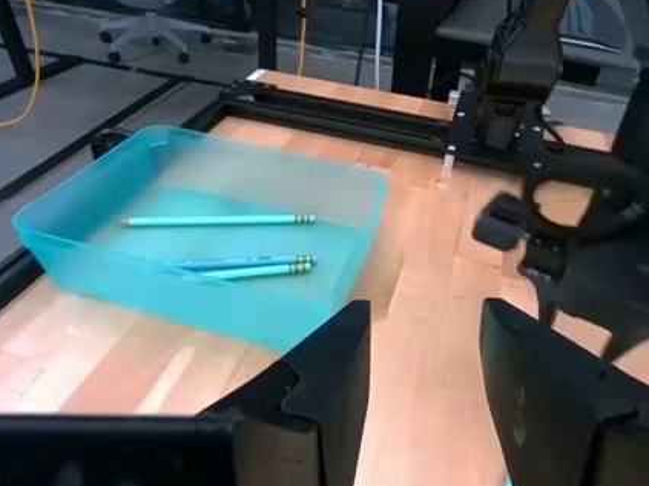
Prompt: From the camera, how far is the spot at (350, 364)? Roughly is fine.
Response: Roughly 3 inches from the viewpoint.

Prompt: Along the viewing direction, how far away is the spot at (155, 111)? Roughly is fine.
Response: Somewhere near 112 inches.

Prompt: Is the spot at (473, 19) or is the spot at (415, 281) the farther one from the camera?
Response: That would be the spot at (473, 19).

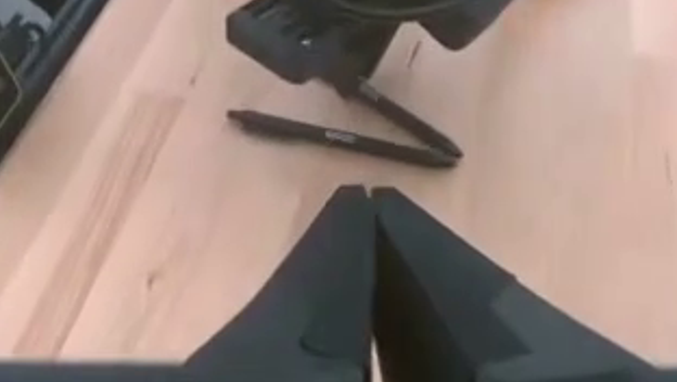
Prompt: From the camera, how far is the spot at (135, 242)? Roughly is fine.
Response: Roughly 15 inches from the viewpoint.

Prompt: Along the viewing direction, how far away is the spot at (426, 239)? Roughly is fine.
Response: Somewhere near 3 inches.

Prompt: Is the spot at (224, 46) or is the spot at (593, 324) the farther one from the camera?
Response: That would be the spot at (224, 46).

